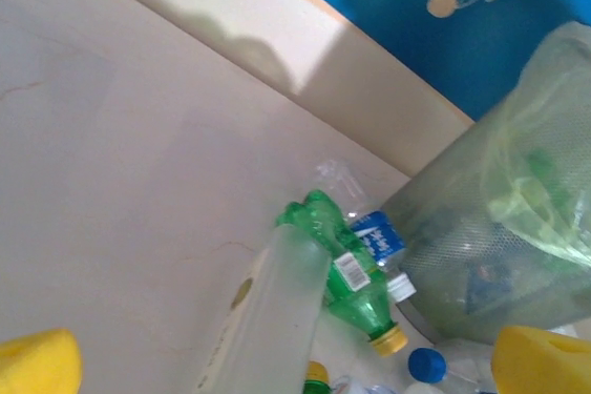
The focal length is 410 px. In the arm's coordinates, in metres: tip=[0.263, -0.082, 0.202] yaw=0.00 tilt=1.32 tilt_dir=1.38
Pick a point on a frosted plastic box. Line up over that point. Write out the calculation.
Frosted plastic box: at (273, 344)
Going straight down, the gripper lands: below the picture
Error right in the picture: about 0.090 m
Error up in the picture: about 0.082 m
Picture right, in the arm's axes = (cos(yaw), sin(yaw)) = (cos(0.00), sin(0.00)) = (1.000, 0.000)
Picture up, in the arm's axes = (-sin(yaw), cos(yaw)) = (0.000, 1.000)
Move = error right * picture right + error up * picture up = 0.090 * (1.000, 0.000) + 0.082 * (0.000, 1.000) = (0.090, 0.082) m
New position = tip + move = (0.263, -0.082) + (0.090, 0.082) = (0.353, 0.000) m
Distance to move = sqrt(0.090^2 + 0.082^2) = 0.122 m
Lined up already (within 0.02 m)? 0.122 >= 0.02, so no
